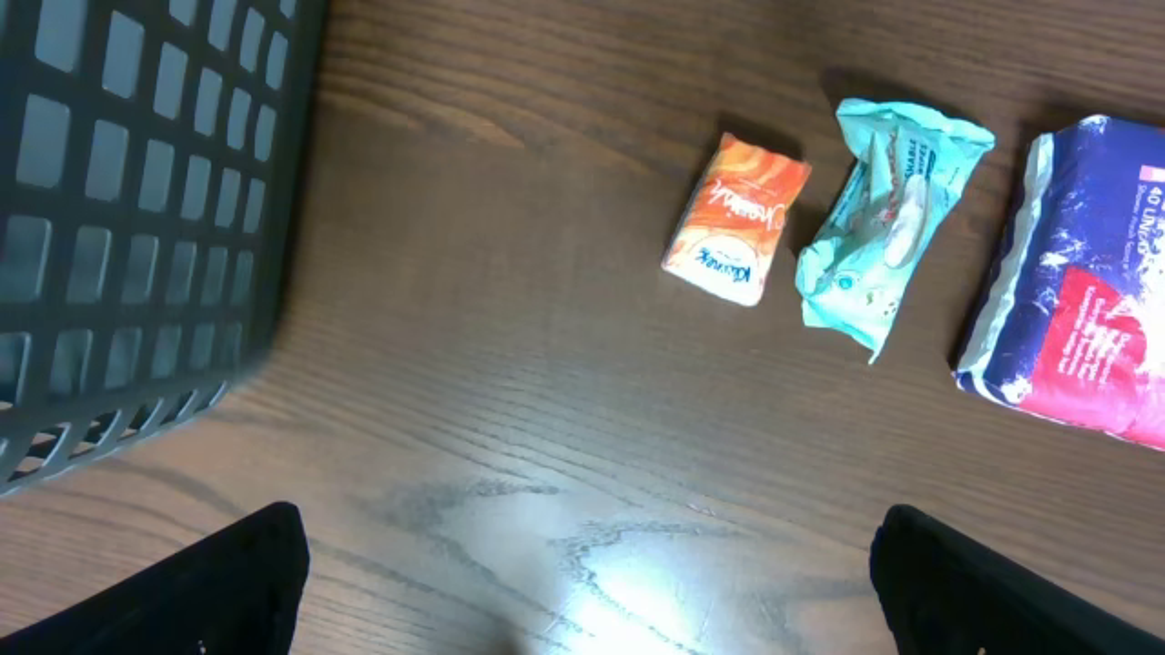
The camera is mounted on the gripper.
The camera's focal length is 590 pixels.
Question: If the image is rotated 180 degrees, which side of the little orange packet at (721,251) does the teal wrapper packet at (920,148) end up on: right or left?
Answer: left

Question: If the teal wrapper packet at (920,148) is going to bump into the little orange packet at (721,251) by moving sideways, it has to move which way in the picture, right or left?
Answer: left

